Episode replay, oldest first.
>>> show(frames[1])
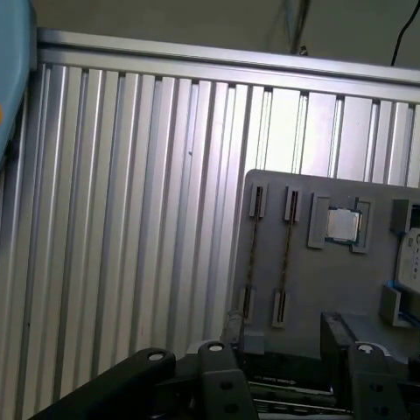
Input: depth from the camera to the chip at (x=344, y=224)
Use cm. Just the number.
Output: 36.0
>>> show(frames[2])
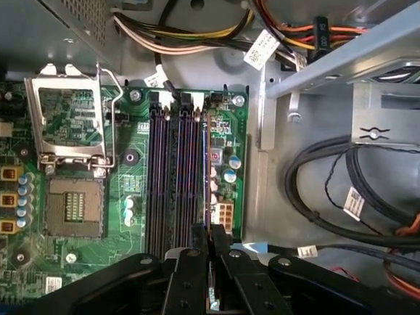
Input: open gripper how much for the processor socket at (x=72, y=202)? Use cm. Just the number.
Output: 4.0
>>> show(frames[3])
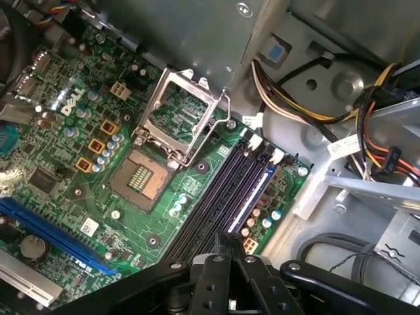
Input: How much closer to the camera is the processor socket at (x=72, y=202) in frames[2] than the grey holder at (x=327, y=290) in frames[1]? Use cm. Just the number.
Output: 16.9
